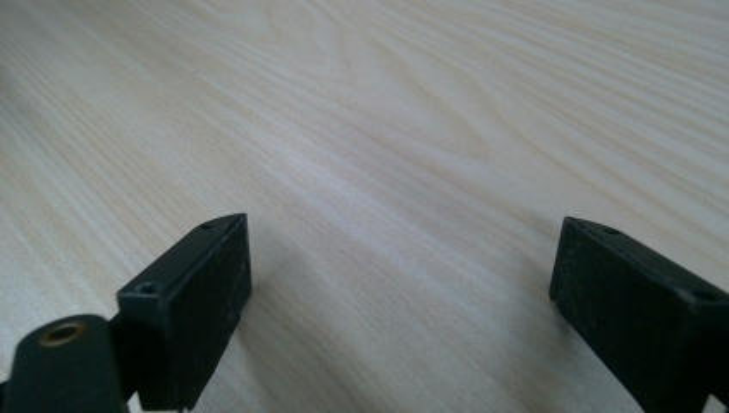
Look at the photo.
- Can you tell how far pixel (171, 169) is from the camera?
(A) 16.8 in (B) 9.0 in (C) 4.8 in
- (C) 4.8 in
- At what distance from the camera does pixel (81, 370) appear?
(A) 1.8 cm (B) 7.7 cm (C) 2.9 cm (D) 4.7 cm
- (D) 4.7 cm
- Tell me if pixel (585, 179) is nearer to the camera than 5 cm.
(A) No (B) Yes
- (A) No
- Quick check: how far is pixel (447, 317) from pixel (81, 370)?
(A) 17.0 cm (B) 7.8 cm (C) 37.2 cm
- (B) 7.8 cm
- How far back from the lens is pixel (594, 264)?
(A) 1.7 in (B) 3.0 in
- (B) 3.0 in
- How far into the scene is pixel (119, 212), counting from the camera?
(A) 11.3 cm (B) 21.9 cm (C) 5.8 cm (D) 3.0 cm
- (A) 11.3 cm
